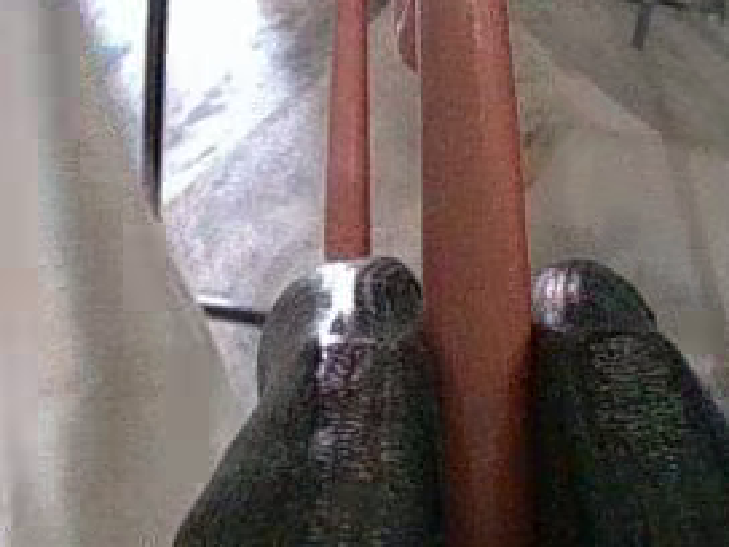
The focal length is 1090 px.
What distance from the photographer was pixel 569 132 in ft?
4.008

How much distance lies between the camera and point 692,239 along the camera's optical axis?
3.641 feet

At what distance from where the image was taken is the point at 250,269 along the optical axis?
1054 millimetres

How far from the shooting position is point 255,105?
1.214 m

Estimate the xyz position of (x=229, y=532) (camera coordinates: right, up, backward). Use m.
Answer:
(-0.008, -0.015, -0.062)

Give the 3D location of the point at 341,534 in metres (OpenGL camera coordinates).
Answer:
(-0.001, -0.015, -0.060)

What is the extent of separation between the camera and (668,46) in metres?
1.336

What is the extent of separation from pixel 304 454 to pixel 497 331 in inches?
0.78

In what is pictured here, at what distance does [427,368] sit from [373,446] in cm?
1.1

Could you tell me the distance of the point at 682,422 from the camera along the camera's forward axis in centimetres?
6.7

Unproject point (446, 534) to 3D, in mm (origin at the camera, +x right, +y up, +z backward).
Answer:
(5, -17, -70)

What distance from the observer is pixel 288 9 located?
4.427 ft

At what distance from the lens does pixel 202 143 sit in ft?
3.810

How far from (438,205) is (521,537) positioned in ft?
0.083

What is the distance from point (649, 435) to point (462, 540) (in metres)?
0.014

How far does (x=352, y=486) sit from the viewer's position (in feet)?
0.205
